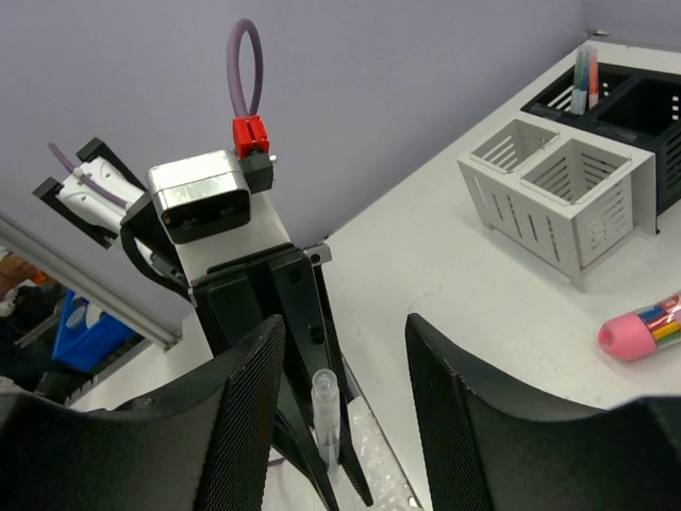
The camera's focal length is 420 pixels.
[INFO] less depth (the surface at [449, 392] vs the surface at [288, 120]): The surface at [449, 392]
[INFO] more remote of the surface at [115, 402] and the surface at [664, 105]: The surface at [115, 402]
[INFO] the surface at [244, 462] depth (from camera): 0.088 meters
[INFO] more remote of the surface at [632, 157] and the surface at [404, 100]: The surface at [404, 100]
